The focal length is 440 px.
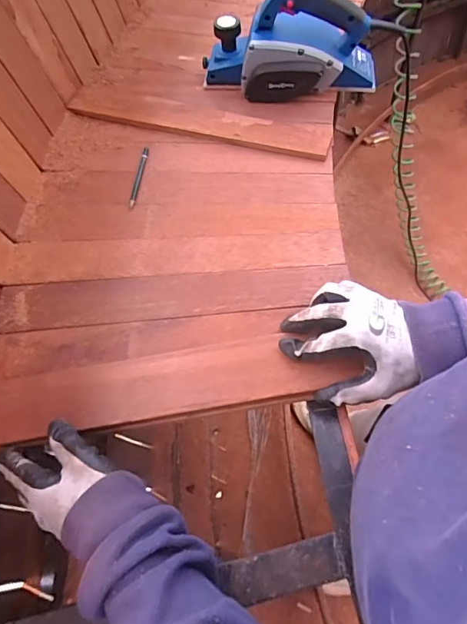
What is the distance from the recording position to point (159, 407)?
1.518 feet

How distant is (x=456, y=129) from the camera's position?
169.3 cm

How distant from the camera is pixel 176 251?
1.819ft

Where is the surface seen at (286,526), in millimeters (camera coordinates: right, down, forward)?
(129, 506, 1173)

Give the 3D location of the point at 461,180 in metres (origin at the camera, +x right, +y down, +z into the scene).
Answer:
(0.863, -0.506, 1.612)

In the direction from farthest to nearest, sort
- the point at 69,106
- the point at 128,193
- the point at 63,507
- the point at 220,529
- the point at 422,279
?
1. the point at 422,279
2. the point at 220,529
3. the point at 69,106
4. the point at 128,193
5. the point at 63,507

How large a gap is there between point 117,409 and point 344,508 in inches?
9.19

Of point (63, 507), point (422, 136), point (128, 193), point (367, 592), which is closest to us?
point (367, 592)

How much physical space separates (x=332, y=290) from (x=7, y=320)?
0.378m

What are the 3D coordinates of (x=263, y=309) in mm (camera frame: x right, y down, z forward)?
(35, -8, 514)

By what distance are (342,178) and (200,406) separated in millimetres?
1408

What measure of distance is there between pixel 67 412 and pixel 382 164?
5.074 feet

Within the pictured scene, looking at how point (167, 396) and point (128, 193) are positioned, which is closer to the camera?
point (167, 396)

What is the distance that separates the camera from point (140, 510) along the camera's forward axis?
391 mm

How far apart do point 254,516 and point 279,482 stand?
98 mm

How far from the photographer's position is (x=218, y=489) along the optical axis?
1.222 metres

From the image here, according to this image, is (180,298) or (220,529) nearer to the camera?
(180,298)

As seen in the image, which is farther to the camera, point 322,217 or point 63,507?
point 322,217

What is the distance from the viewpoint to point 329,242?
54.2 cm

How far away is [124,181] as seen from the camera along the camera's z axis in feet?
2.005

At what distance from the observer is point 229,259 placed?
0.543 metres

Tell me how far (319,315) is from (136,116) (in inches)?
17.45

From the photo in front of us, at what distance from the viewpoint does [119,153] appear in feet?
2.095
